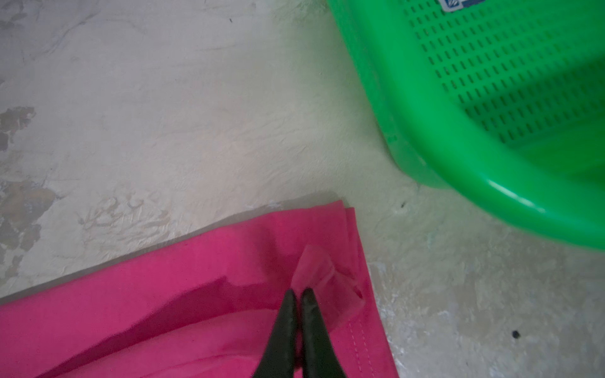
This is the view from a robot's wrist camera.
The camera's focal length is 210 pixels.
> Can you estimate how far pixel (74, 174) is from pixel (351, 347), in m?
roughly 0.245 m
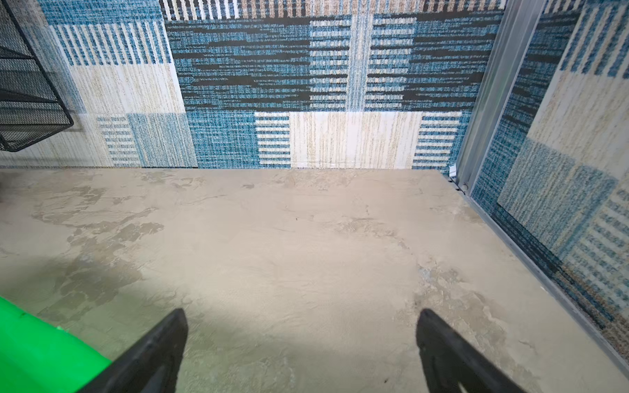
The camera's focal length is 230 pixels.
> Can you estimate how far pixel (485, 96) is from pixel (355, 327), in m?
roughly 0.421 m
